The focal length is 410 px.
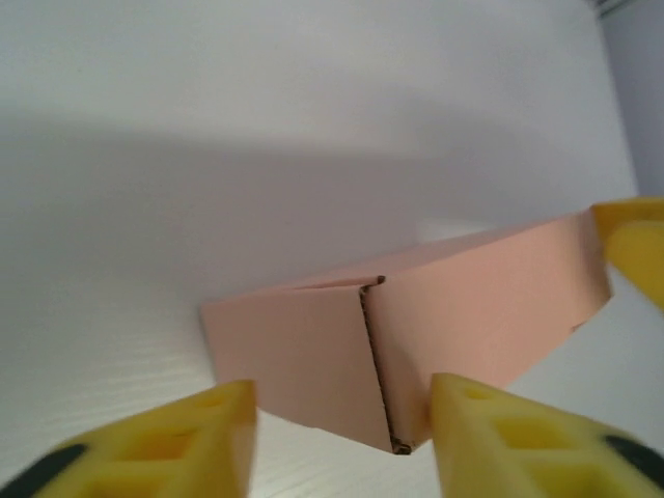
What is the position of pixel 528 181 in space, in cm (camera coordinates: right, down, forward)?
(18.6, -6.3, 37.6)

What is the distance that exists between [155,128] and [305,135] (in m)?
0.080

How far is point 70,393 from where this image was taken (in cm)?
13.8

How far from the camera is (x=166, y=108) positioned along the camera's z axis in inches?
7.01

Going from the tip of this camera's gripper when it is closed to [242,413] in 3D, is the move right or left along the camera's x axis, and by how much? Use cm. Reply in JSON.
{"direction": "left", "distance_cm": 2.0}

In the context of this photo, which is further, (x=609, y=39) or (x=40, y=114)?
(x=609, y=39)

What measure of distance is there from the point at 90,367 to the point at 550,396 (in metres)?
0.329

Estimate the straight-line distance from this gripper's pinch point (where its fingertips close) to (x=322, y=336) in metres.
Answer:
0.018

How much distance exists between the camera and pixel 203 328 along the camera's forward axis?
16.9 centimetres

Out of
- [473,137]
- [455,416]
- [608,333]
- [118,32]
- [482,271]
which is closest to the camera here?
[455,416]

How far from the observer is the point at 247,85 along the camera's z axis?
207 mm

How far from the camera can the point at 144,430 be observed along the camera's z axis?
7.1 cm

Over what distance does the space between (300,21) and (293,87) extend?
4.7cm

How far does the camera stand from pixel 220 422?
0.072m

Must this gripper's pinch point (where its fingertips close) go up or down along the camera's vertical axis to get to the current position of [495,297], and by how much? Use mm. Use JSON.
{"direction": "up", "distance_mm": 20}

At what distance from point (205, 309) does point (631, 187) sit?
0.634m

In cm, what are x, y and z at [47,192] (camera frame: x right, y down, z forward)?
(-10.1, -2.0, 14.5)

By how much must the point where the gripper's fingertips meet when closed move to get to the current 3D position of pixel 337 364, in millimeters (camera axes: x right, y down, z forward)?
(0, -6, 9)

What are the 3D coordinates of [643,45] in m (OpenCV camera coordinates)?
(0.468, -0.303, 0.600)

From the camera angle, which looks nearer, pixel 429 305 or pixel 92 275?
pixel 429 305

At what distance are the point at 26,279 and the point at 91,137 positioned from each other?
0.193ft

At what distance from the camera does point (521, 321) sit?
0.423 feet

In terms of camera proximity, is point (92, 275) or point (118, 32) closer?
point (92, 275)

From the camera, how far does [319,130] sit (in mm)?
230

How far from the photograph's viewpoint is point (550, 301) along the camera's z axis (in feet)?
0.477

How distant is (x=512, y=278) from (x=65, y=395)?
6.07 inches

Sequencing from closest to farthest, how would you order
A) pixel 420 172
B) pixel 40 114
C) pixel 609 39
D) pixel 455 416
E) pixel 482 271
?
1. pixel 455 416
2. pixel 482 271
3. pixel 40 114
4. pixel 420 172
5. pixel 609 39
